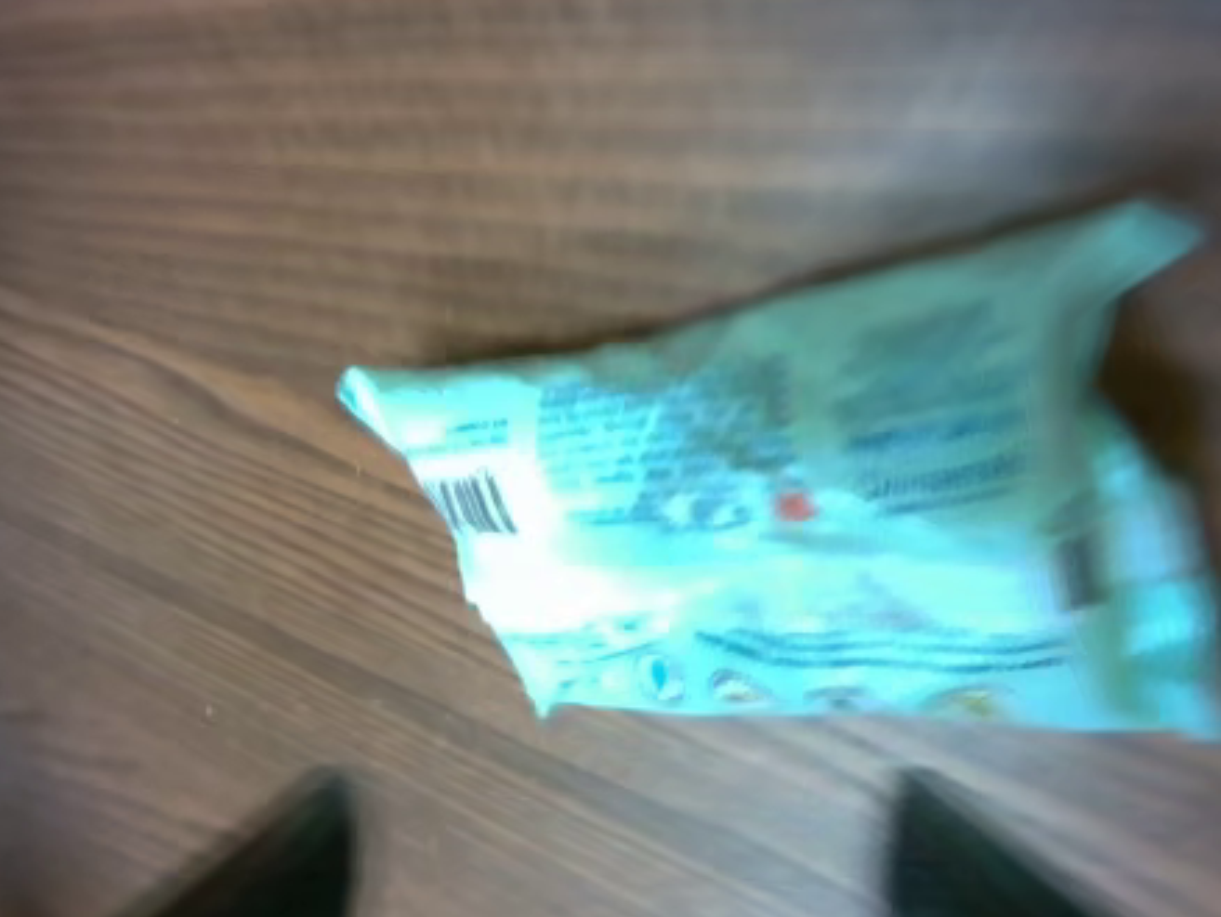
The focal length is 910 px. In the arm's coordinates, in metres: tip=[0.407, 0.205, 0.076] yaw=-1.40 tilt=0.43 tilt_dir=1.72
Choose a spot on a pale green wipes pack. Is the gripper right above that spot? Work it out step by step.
Pale green wipes pack: pixel (812, 505)
Where the gripper would land: (759, 585)
Error right in the picture ≈ 0.007 m
Error up in the picture ≈ 0.017 m
Picture right, in the arm's axes = (cos(yaw), sin(yaw)) = (cos(-1.40), sin(-1.40)) = (0.170, -0.985)
Picture up, in the arm's axes = (-sin(yaw), cos(yaw)) = (0.985, 0.170)
Move = error right × picture right + error up × picture up = 0.007 × (0.170, -0.985) + 0.017 × (0.985, 0.170) = (0.018, -0.004) m
Goal = tip + move = (0.407, 0.205) + (0.018, -0.004) = (0.425, 0.201) m
Length of the move = √(0.018² + (-0.004)²) = 0.018 m
Lined up (within 0.02 m)? 0.018 < 0.02, so yes
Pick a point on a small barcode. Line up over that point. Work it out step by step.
Small barcode: pixel (466, 497)
Where the gripper would land: (759, 585)
Error right in the picture ≈ -0.051 m
Error up in the picture ≈ 0.007 m
Picture right, in the arm's axes = (cos(yaw), sin(yaw)) = (cos(-1.40), sin(-1.40)) = (0.170, -0.985)
Picture up, in the arm's axes = (-sin(yaw), cos(yaw)) = (0.985, 0.170)
Move = error right × picture right + error up × picture up = -0.051 × (0.170, -0.985) + 0.007 × (0.985, 0.170) = (-0.002, 0.051) m
Goal = tip + move = (0.407, 0.205) + (-0.002, 0.051) = (0.405, 0.256) m
Length of the move = √((-0.002)² + 0.051²) = 0.051 m
Lined up before the move (within 0.02 m)? 0.051 ≥ 0.02, so no
